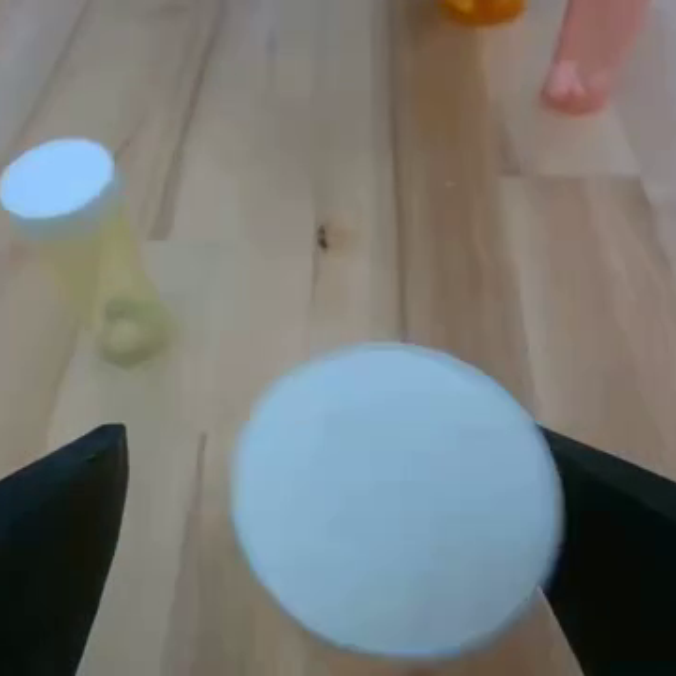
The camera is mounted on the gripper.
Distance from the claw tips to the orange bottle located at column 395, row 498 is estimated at 3 centimeters.
